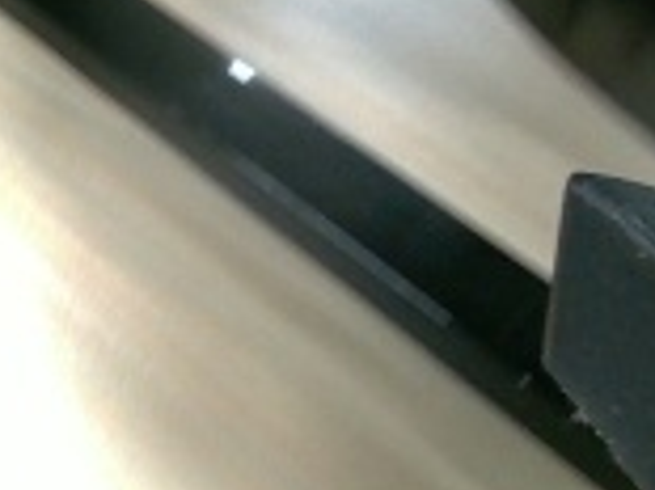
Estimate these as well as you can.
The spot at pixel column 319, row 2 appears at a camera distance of 11.1 in.
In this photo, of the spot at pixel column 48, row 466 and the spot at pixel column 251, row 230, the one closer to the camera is the spot at pixel column 48, row 466.
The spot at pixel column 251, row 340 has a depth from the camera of 8.0 in.
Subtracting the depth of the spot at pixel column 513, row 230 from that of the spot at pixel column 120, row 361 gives -1.7 in.
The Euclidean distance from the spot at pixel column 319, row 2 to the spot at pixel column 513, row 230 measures 3.8 in.
